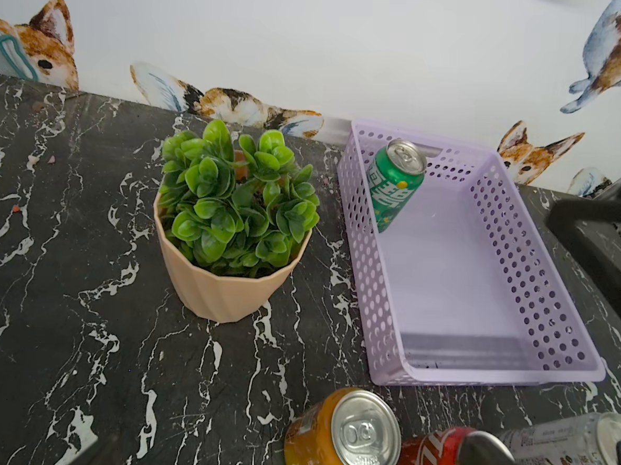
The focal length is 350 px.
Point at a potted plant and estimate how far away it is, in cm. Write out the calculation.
Location: (237, 203)
Opposite edges: (155, 212), (310, 233)
Apparent size = sqrt((310 - 155)**2 + (233 - 212)**2) = 156 px
True size ~ 13.0 cm
Distance from the camera = focal length * true size / apparent size = 350 * 13.0 / 156 = 29.2 cm
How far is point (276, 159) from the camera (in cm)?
27.5
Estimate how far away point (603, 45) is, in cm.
49.8
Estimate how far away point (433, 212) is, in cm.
56.2
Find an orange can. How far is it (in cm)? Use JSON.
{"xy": [342, 441], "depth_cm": 24.6}
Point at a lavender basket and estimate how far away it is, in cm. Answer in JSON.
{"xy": [464, 301], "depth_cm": 48.7}
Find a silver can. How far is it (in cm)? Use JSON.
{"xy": [590, 458], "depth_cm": 26.5}
